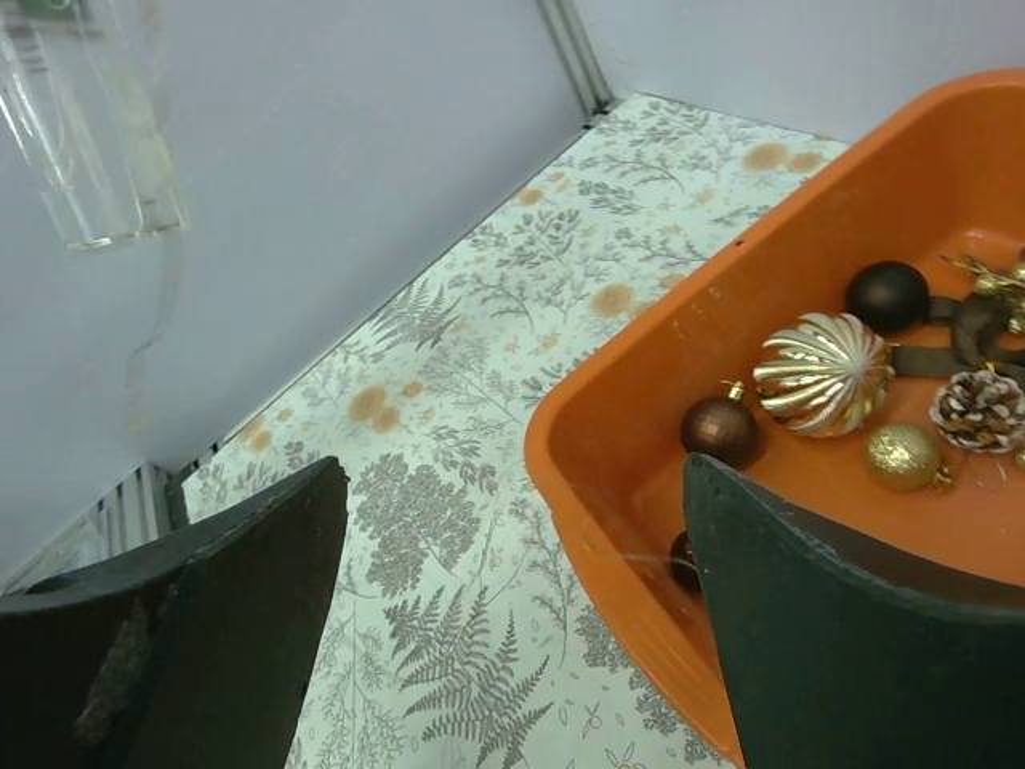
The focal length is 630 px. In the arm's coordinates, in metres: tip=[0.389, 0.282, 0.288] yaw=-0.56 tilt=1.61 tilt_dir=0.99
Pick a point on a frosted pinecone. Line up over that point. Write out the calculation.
Frosted pinecone: pixel (977, 412)
Going straight down, the gripper lands at: (681, 678)
Error right in the image ≈ 0.170 m
Error up in the image ≈ 0.129 m
Image right, in the arm's axes = (cos(yaw), sin(yaw)) = (cos(-0.56), sin(-0.56)) = (0.847, -0.531)
Image up, in the arm's axes = (-sin(yaw), cos(yaw)) = (0.531, 0.847)
Move = error right × image right + error up × image up = 0.170 × (0.847, -0.531) + 0.129 × (0.531, 0.847) = (0.212, 0.019) m
New position = tip + move = (0.389, 0.282) + (0.212, 0.019) = (0.601, 0.301) m
Distance to move = √(0.212² + 0.019²) = 0.213 m
Lined up before the move (within 0.02 m)? 0.213 ≥ 0.02, so no
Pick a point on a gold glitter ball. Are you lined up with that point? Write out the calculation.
Gold glitter ball: pixel (902, 452)
Going straight down, the gripper lands at: (681, 678)
Error right in the image ≈ 0.128 m
Error up in the image ≈ 0.118 m
Image right, in the arm's axes = (cos(yaw), sin(yaw)) = (cos(-0.56), sin(-0.56)) = (0.847, -0.531)
Image up, in the arm's axes = (-sin(yaw), cos(yaw)) = (0.531, 0.847)
Move = error right × image right + error up × image up = 0.128 × (0.847, -0.531) + 0.118 × (0.531, 0.847) = (0.171, 0.032) m
New position = tip + move = (0.389, 0.282) + (0.171, 0.032) = (0.560, 0.314) m
Distance to move = √(0.171² + 0.032²) = 0.174 m
Lined up (within 0.02 m)? 0.174 ≥ 0.02, so no
